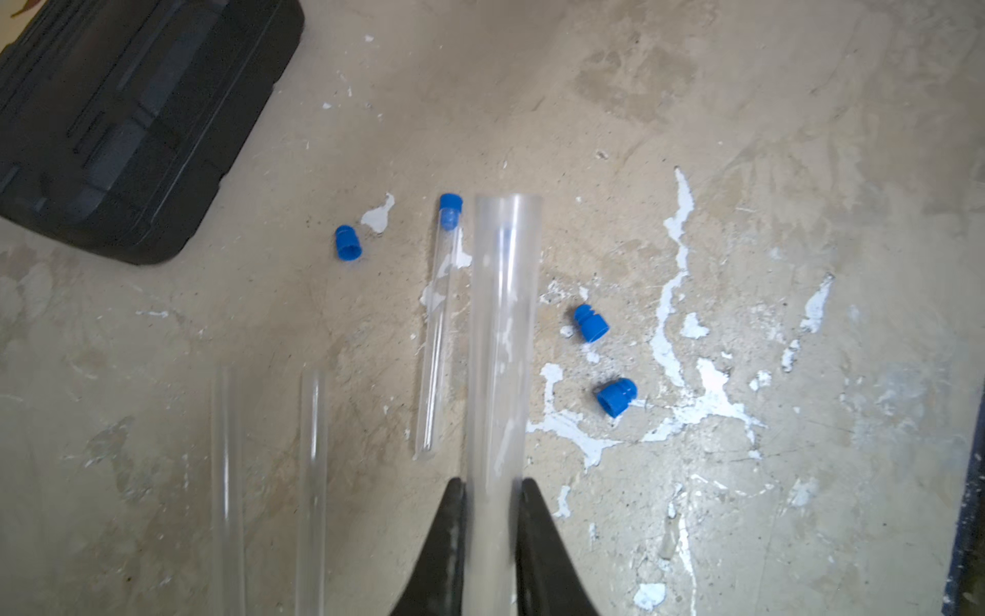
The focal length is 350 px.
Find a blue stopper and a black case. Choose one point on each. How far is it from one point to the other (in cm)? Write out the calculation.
Blue stopper: pixel (593, 326), depth ≈ 21.0 cm
Black case: pixel (138, 84), depth ≈ 21.5 cm
Gap in the image plane ≈ 31.5 cm
Depth gap = 21.5 − 21.0 = 0.5 cm
Straight-line distance = √(gap in the image plane² + depth gap²) = √(31.5² + 0.5²) = 31.5 cm
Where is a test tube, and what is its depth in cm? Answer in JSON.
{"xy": [449, 229], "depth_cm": 24.0}
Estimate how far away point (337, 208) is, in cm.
25.9
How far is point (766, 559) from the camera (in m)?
0.18
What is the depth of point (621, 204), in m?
0.24
